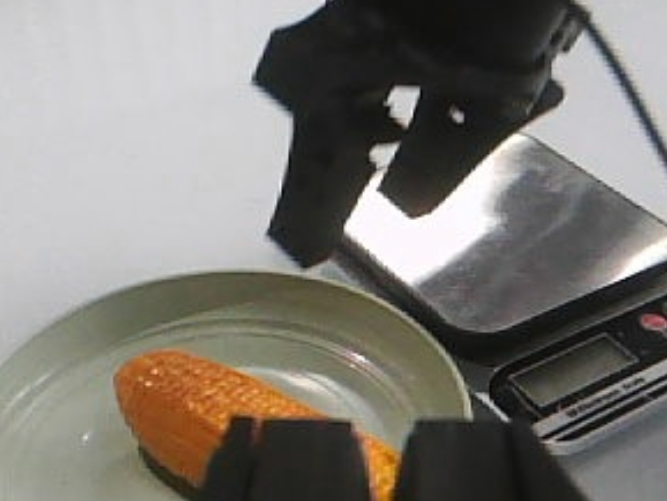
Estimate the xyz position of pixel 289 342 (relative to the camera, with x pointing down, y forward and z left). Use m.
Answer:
(0.042, 0.511, 0.020)

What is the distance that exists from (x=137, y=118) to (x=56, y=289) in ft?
0.594

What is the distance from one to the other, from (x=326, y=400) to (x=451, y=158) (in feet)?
0.463

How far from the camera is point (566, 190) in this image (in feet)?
1.845

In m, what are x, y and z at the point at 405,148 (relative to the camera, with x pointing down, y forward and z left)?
(-0.036, 0.394, -0.025)

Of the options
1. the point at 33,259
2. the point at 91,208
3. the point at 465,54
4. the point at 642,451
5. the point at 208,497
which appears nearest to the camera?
the point at 208,497

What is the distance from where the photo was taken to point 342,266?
1.781ft

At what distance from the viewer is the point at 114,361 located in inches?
19.66

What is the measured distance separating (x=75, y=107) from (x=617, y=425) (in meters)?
0.427

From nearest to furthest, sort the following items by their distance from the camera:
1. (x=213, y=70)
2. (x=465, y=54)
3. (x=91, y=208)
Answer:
(x=465, y=54), (x=91, y=208), (x=213, y=70)

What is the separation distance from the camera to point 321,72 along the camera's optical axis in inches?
12.83

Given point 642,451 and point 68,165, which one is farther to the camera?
point 68,165

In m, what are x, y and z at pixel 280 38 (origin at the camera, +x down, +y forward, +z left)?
(-0.061, 0.324, 0.015)

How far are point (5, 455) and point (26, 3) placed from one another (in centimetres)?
51.5

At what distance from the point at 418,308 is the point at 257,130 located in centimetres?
25.0

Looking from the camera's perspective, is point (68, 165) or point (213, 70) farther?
point (213, 70)

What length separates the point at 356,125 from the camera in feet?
1.139

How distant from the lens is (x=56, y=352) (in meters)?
0.489

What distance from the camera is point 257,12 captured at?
0.853 meters

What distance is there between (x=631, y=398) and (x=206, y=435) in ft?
0.564

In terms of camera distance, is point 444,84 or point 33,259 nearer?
point 444,84

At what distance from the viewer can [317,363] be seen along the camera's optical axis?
50.0cm

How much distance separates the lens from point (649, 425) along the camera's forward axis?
0.477m
